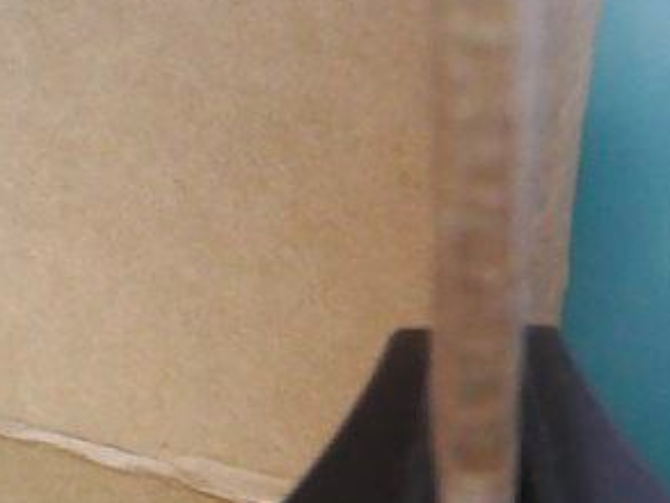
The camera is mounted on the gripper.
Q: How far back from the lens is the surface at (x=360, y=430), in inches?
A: 3.8 in.
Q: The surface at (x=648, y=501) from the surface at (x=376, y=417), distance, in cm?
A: 2.5 cm.
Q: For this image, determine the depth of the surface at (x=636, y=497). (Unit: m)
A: 0.087 m.
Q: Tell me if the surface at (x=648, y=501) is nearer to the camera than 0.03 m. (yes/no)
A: No.
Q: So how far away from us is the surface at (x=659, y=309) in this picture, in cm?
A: 25.9 cm.
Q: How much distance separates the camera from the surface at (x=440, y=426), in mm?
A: 98 mm.
